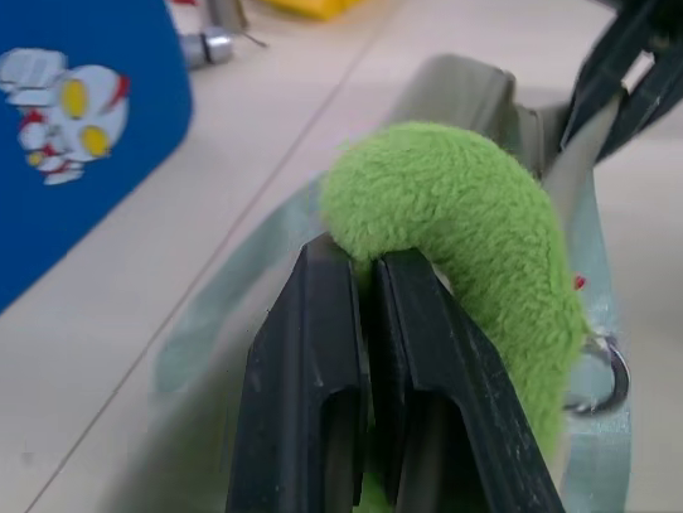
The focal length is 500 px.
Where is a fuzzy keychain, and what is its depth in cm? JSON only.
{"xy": [473, 223], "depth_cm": 8.4}
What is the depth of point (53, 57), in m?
0.310
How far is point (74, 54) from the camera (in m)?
0.323
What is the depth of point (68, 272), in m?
0.349
